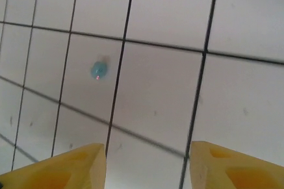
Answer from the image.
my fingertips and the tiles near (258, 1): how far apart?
Roughly 17.2 cm
